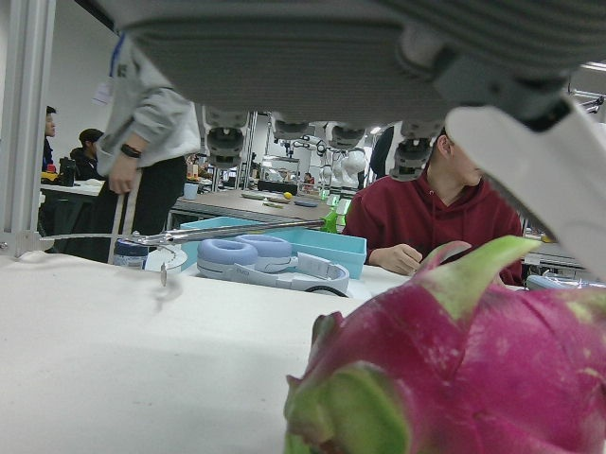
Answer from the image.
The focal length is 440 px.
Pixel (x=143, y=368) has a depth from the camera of 10.7 inches.
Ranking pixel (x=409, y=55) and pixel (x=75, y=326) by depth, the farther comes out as pixel (x=75, y=326).
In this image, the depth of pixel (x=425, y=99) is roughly 3.7 inches.
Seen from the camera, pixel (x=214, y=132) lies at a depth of 7.1 inches.
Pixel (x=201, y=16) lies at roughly 3.0 inches from the camera.
